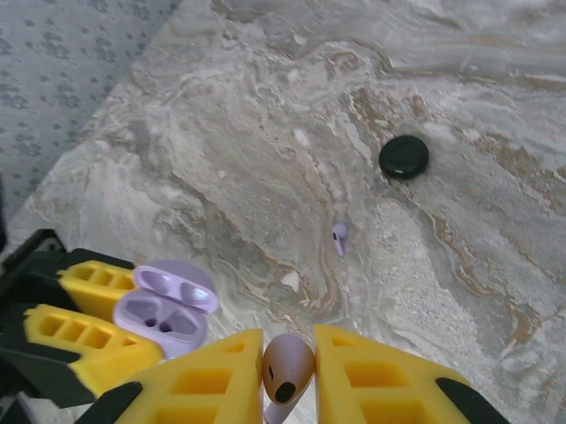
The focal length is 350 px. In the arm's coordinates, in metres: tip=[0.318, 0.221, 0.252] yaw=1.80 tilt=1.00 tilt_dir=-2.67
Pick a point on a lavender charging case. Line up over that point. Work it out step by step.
Lavender charging case: pixel (165, 311)
Going straight down, the gripper lands at: (288, 342)
Gap right in the picture ≈ -0.095 m
Gap up in the picture ≈ 0.029 m
Picture right, in the arm's axes = (cos(yaw), sin(yaw)) = (cos(1.80), sin(1.80)) = (-0.227, 0.974)
Picture up, in the arm's axes = (-sin(yaw), cos(yaw)) = (-0.974, -0.227)
Move = gap right × picture right + gap up × picture up = -0.095 × (-0.227, 0.974) + 0.029 × (-0.974, -0.227) = (-0.007, -0.099) m
New position = tip + move = (0.318, 0.221) + (-0.007, -0.099) = (0.311, 0.122) m
Length of the move = √((-0.007)² + (-0.099)²) = 0.099 m
Lined up already (within 0.02 m)? 0.099 ≥ 0.02, so no
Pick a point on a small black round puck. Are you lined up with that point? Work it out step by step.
Small black round puck: pixel (403, 156)
Going straight down, the gripper lands at: (288, 342)
Gap right in the picture ≈ 0.046 m
Gap up in the picture ≈ 0.199 m
Picture right, in the arm's axes = (cos(yaw), sin(yaw)) = (cos(1.80), sin(1.80)) = (-0.227, 0.974)
Picture up, in the arm's axes = (-sin(yaw), cos(yaw)) = (-0.974, -0.227)
Move = gap right × picture right + gap up × picture up = 0.046 × (-0.227, 0.974) + 0.199 × (-0.974, -0.227) = (-0.204, 0.000) m
New position = tip + move = (0.318, 0.221) + (-0.204, 0.000) = (0.114, 0.221) m
Length of the move = √((-0.204)² + 0.000²) = 0.204 m
Lined up (within 0.02 m)? 0.204 ≥ 0.02, so no
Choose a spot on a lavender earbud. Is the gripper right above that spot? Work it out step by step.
Lavender earbud: pixel (339, 229)
Going straight down, the gripper lands at: (288, 342)
Gap right in the picture ≈ -0.027 m (as if seen from straight overhead; perspective puts the point's pixel right of the landing spot)
Gap up in the picture ≈ 0.138 m
Picture right, in the arm's axes = (cos(yaw), sin(yaw)) = (cos(1.80), sin(1.80)) = (-0.227, 0.974)
Picture up, in the arm's axes = (-sin(yaw), cos(yaw)) = (-0.974, -0.227)
Move = gap right × picture right + gap up × picture up = -0.027 × (-0.227, 0.974) + 0.138 × (-0.974, -0.227) = (-0.128, -0.058) m
New position = tip + move = (0.318, 0.221) + (-0.128, -0.058) = (0.190, 0.163) m
Length of the move = √((-0.128)² + (-0.058)²) = 0.141 m
Lined up (within 0.02 m)? 0.141 ≥ 0.02, so no
